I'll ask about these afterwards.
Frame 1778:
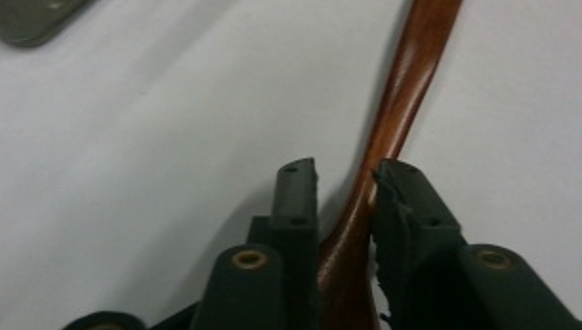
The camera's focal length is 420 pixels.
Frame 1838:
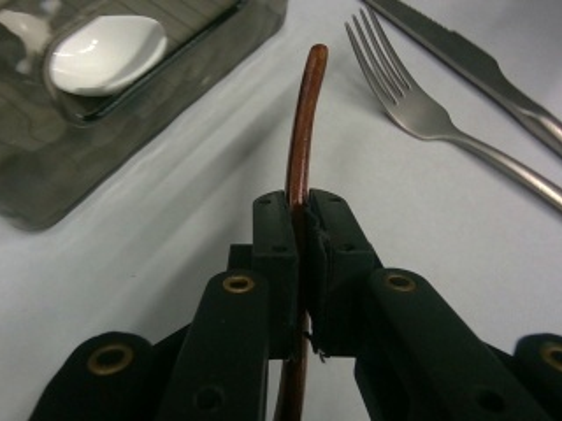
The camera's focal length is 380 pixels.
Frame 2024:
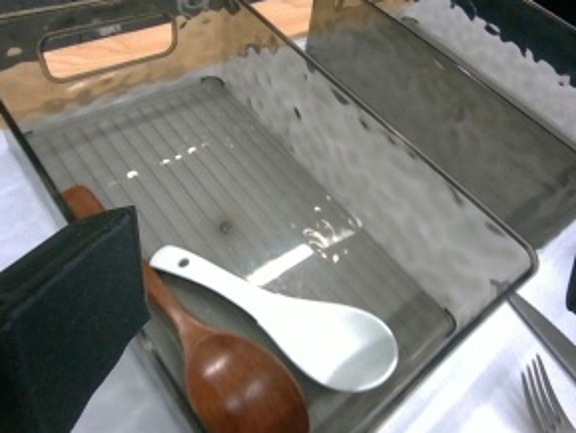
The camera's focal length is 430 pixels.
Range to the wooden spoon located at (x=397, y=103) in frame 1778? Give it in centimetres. 12.4
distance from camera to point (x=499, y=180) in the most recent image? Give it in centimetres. 28.1
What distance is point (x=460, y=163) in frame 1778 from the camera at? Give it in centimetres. 12.1
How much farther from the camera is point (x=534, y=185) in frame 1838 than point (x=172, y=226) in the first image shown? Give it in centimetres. 4.6
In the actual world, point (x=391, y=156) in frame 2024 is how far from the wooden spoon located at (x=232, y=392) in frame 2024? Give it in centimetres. 14.0
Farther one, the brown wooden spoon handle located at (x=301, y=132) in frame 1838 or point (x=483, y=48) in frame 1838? point (x=483, y=48) in frame 1838
